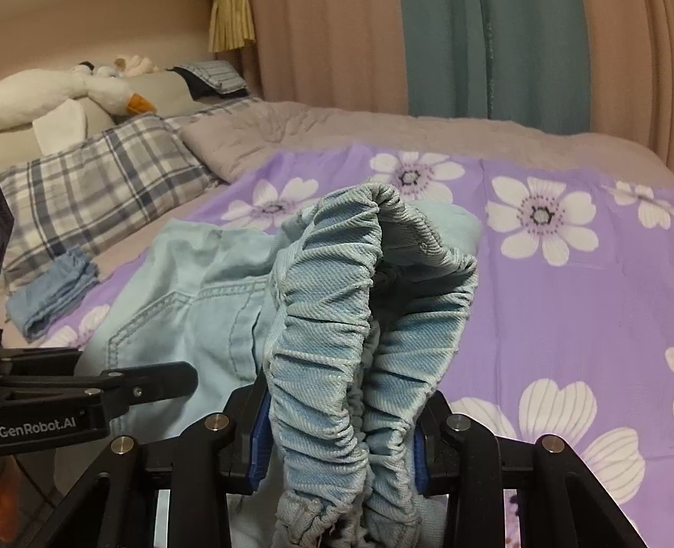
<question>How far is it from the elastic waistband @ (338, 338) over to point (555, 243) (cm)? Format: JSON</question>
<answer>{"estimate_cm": 52.8}</answer>
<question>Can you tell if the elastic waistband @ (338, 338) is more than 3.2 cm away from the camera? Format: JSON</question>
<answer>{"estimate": true}</answer>
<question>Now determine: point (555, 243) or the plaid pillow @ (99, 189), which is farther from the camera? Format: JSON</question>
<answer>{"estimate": "plaid pillow @ (99, 189)"}</answer>
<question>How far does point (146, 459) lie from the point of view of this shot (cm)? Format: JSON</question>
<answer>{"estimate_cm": 6.3}</answer>
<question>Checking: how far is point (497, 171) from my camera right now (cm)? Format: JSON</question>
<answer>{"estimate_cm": 58.0}</answer>
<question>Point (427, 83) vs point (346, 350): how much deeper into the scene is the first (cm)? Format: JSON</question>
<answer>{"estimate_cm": 111.9}</answer>
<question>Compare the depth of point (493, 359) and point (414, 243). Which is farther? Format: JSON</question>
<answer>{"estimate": "point (493, 359)"}</answer>
